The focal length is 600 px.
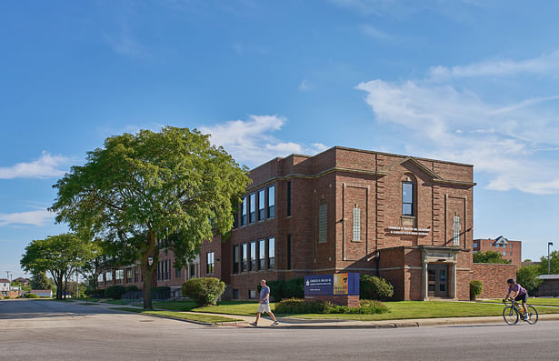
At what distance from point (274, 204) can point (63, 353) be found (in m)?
29.9

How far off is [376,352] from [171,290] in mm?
52283

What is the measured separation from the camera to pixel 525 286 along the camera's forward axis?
58.3 metres

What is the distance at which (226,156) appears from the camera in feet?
121

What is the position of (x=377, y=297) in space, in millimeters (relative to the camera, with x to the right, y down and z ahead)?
(5665, 6766, 34656)

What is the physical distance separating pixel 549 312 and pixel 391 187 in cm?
1566

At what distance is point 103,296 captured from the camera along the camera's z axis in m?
76.3

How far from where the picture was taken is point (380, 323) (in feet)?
72.2

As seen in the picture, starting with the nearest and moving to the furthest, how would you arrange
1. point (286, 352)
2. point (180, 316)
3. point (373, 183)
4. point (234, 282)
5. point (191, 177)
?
point (286, 352) → point (180, 316) → point (191, 177) → point (373, 183) → point (234, 282)

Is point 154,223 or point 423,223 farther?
point 423,223

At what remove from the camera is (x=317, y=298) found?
27641mm

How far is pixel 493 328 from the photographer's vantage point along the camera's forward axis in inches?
779

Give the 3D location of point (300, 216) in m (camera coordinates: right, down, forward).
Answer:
(1.42, 2.47, 40.84)

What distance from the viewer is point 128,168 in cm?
3334

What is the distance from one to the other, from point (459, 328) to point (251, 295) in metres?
27.4

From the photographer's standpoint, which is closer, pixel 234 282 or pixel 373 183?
pixel 373 183

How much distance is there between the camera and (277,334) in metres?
18.5

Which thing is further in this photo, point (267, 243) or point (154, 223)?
point (267, 243)

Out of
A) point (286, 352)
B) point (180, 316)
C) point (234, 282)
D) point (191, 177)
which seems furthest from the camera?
point (234, 282)

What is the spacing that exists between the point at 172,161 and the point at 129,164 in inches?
92.4

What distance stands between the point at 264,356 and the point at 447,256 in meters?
26.8

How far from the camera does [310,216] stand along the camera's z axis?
135 ft

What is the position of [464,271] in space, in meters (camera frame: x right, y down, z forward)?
(11.68, 5.76, 38.03)
